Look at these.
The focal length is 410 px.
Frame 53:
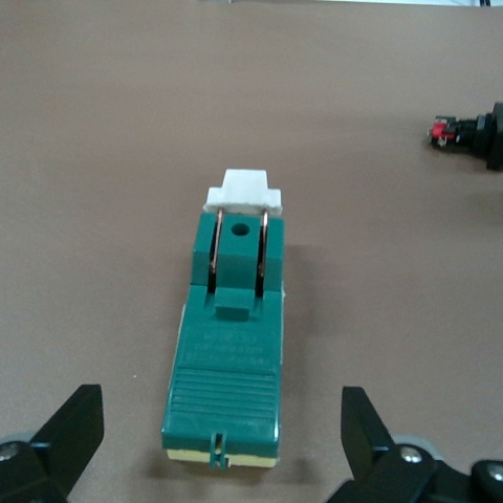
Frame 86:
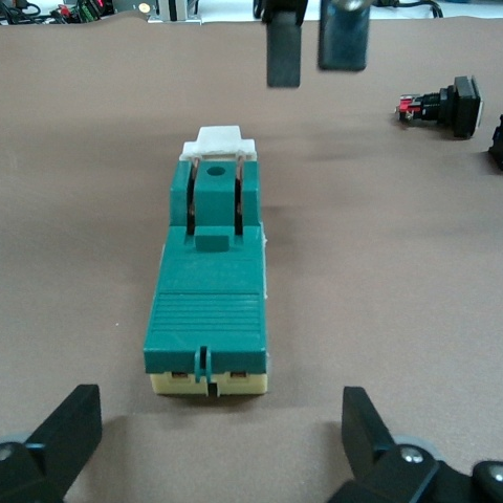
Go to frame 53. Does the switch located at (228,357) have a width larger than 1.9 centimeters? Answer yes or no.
Yes
